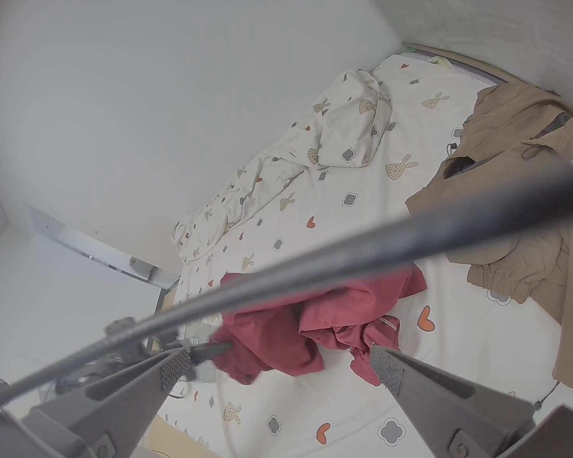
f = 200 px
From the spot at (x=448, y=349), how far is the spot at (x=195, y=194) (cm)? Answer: 157.2 cm
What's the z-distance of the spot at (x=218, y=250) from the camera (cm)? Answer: 108.5 cm
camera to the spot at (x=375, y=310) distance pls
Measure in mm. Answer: 259 mm
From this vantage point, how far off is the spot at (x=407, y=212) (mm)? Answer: 403 mm
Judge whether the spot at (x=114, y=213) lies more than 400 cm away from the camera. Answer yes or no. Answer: no
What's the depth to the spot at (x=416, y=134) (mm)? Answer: 487 mm
